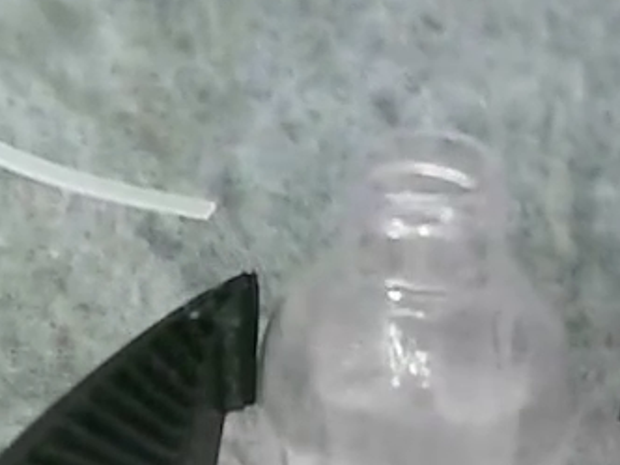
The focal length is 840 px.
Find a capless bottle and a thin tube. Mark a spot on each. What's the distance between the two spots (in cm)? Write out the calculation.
Capless bottle: at (415, 357), depth ~ 12.0 cm
Thin tube: at (8, 154), depth ~ 13.5 cm
Offset across the image ~ 7.0 cm
Depth offset = 13.5 - 12.0 = 1.5 cm
Straight-line distance = sqrt(offset across the image**2 + depth offset**2) = sqrt(7.0**2 + 1.5**2) = 7.2 cm
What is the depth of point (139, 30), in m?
0.12
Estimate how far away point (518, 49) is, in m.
0.11
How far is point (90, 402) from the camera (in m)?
0.10
